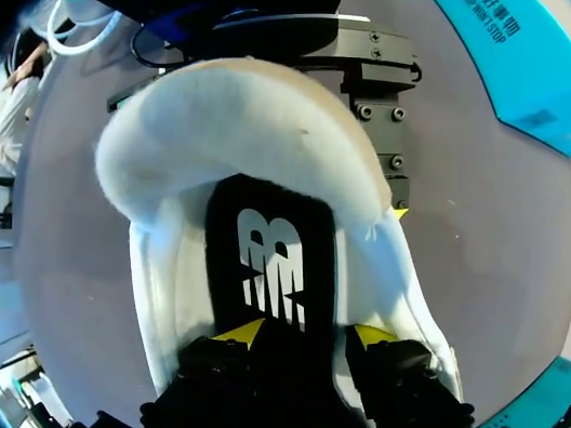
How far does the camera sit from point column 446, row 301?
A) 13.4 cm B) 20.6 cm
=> A
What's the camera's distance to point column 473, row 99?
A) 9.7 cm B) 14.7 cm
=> B
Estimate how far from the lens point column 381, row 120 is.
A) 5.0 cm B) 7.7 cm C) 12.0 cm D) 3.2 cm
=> B
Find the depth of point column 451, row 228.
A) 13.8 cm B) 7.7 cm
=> A
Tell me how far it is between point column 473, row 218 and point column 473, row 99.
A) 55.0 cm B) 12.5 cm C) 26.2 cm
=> B
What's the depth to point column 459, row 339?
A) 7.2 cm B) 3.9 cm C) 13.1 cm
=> C
